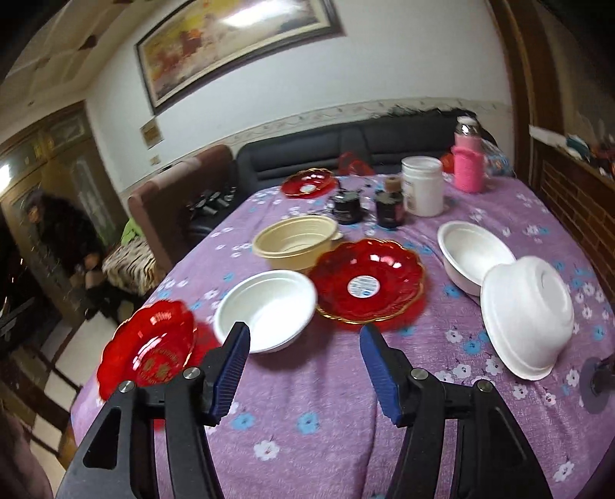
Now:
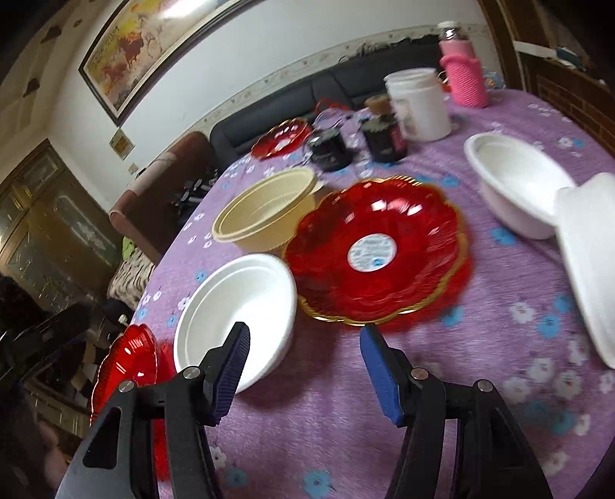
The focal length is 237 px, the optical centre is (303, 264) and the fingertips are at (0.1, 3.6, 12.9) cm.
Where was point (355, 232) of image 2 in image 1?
[355, 271]
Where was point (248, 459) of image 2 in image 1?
[257, 406]
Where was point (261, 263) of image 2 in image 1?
[291, 276]
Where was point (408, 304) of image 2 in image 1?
[380, 316]
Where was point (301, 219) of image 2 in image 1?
[321, 255]
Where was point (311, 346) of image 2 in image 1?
[317, 333]
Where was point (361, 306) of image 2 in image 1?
[352, 316]
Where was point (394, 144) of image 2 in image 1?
[396, 215]
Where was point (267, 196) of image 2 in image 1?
[296, 231]
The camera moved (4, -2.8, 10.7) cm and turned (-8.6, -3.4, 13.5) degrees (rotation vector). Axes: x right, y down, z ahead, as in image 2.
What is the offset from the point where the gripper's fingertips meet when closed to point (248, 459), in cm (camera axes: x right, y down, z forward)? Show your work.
Match in image 1: (257, 406)
Lens distortion: too large to triangulate
Depth by eye ≈ 13.5 cm
Right of the camera ≈ -4.4 cm
Down from the camera ≈ 15.4 cm
From the fingertips = (right, down, depth) - fingertips = (-4.4, 15.4, 13.5) - (0.1, 3.6, 12.9) = (-4.5, 11.8, 0.6) cm
Between the fingers? no
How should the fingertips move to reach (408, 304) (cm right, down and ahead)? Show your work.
Match in image 1: (380, 316)
Lens distortion: small
Corrected for the turn = (380, 316) rotated by (8.6, 3.4, -13.5) degrees = (400, 260)
Shift in y = 260 - 304 = -44 px
Pixels from centre = 260 - 264 = -4 px
Depth = (focal length · move down - pixels from centre · move ahead) / shift = (237 · (-2.8) - (-4) · 10.7) / (-44) = (-663.6 - (-42.8)) / (-44) = -620.8 / (-44) = 14.1 cm
Right of the camera ≈ 6.8 cm
Down from the camera ≈ 2.6 cm
From the fingertips = (right, down, depth) - fingertips = (6.8, 2.6, 14.1) - (0.1, 3.6, 12.9) = (6.7, -1.0, 1.2) cm
Between the fingers? no
